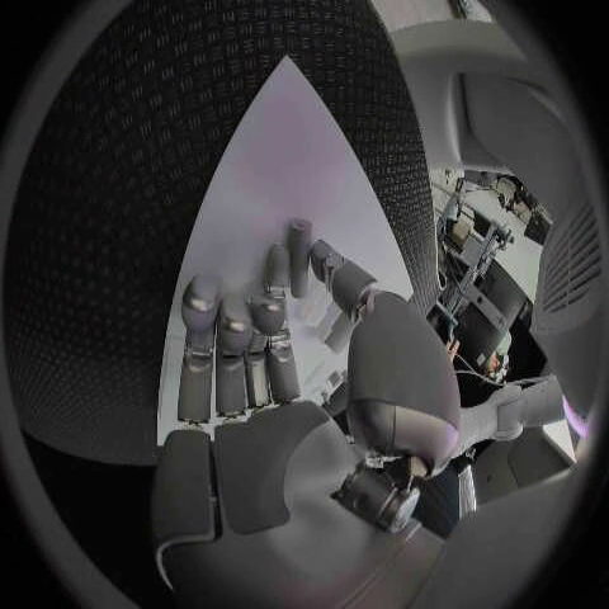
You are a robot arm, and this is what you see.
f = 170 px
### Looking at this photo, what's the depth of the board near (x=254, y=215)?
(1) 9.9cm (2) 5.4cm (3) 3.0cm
1

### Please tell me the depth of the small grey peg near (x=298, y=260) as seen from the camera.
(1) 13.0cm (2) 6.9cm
1

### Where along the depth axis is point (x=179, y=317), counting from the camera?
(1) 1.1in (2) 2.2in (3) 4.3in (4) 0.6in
3

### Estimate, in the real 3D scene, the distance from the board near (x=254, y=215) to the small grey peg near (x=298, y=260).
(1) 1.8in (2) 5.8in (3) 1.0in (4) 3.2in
1

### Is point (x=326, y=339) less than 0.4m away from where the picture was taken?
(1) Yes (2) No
1

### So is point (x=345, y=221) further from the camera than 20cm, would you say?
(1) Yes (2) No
2

